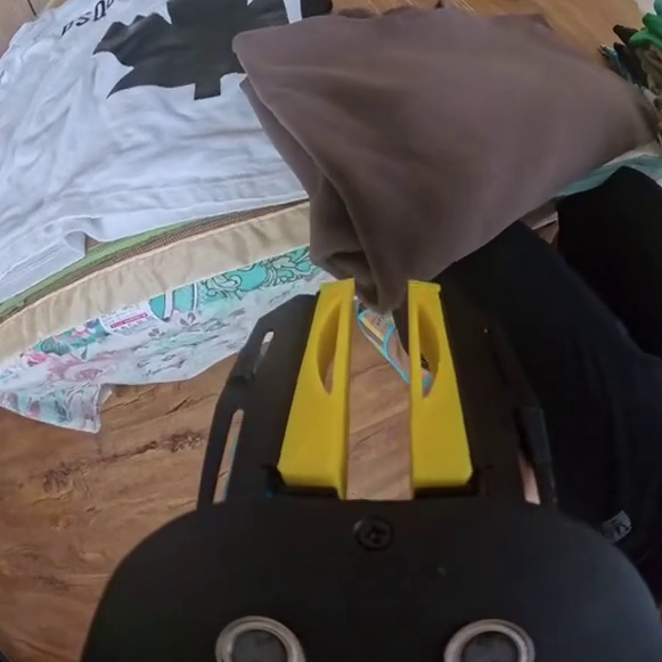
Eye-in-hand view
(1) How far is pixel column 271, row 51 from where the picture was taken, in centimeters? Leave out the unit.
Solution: 22.0
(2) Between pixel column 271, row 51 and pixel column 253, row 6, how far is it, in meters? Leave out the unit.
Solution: 0.180
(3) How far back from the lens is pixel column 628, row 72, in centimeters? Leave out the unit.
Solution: 30.9
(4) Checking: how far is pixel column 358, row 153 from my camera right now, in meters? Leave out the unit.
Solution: 0.204
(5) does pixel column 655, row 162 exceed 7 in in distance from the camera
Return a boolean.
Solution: true
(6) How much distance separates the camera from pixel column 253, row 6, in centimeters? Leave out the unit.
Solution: 27.6
